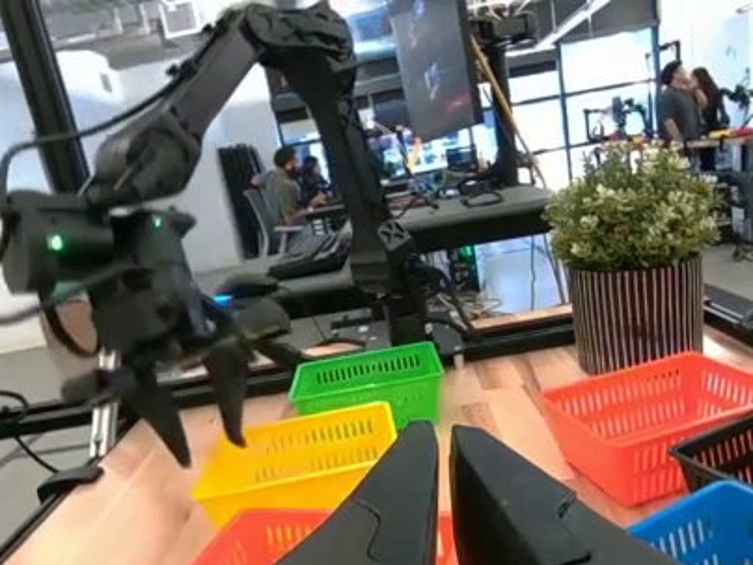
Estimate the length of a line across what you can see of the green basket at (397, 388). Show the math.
Actual span ≈ 14.2 cm
Opposite edges: (292, 403), (439, 381)
Span in the image = √((439 - 292)² + (403 - 381)²) = 149 px
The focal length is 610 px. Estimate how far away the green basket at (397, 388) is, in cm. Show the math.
Distance = focal length × actual span / span in the image = 610 × 14.2 / 149 = 58.1 cm
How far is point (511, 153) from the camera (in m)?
1.310
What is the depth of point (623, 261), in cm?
57.4
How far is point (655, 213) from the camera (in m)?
0.562
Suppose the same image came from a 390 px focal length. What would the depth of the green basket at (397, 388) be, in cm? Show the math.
Distance = focal length × actual span / span in the image = 390 × 14.2 / 149 = 37.2 cm
